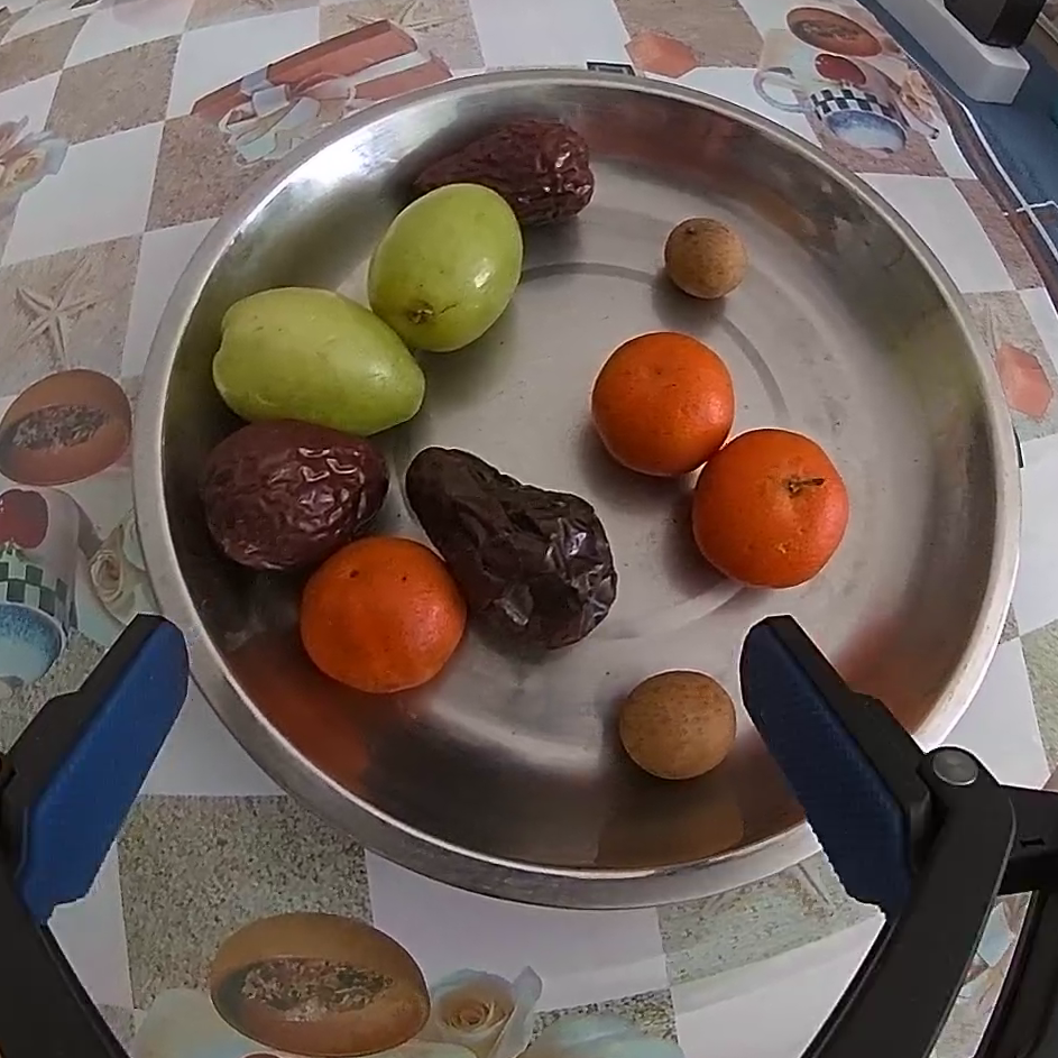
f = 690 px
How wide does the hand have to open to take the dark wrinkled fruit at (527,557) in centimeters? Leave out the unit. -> 2.9
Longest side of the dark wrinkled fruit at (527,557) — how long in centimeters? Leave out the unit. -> 4.5
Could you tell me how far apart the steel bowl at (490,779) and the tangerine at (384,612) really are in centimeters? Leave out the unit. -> 4.6
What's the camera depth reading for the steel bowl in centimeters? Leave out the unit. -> 13.6
